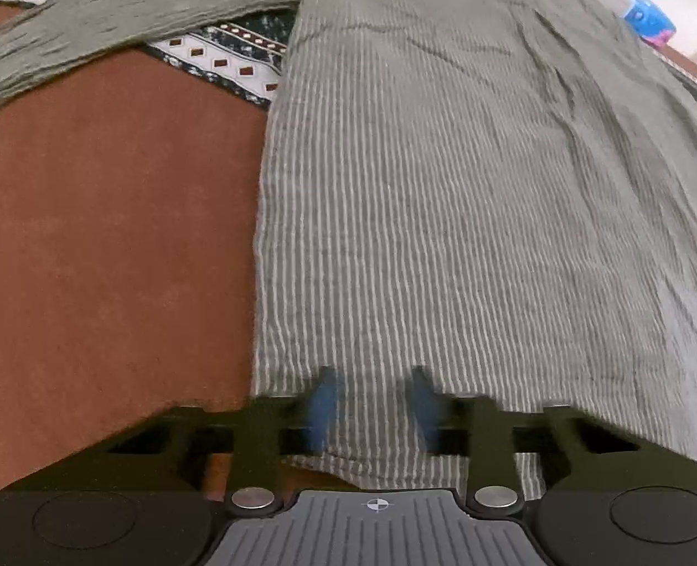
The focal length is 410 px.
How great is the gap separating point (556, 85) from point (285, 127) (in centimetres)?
22.6

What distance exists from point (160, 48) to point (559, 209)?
263 millimetres

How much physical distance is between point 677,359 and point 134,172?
0.338m

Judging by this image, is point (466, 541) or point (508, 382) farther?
point (508, 382)

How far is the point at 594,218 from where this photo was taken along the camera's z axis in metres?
0.227

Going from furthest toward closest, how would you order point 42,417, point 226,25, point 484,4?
point 484,4
point 226,25
point 42,417

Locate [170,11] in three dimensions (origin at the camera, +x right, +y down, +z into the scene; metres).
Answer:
(-0.124, -0.182, 0.216)

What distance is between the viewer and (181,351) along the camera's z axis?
15.1 centimetres

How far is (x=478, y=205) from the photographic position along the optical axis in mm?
206

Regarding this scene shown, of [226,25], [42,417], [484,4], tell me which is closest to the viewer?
[42,417]

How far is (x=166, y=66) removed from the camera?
201mm

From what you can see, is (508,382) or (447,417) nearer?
(447,417)

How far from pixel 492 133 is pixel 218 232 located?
0.170 m

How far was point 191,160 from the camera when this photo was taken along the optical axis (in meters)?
0.183

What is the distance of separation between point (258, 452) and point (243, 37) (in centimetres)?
24.3

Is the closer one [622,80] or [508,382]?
[508,382]

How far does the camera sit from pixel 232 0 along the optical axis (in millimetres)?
229

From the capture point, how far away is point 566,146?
24.6cm

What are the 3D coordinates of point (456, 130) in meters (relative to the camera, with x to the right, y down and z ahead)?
(0.062, -0.089, 0.224)

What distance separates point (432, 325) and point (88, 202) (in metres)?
0.168

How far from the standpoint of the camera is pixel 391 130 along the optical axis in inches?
8.30

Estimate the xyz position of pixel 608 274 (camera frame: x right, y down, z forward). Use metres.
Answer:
(0.155, -0.005, 0.212)

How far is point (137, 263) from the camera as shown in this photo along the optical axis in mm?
159
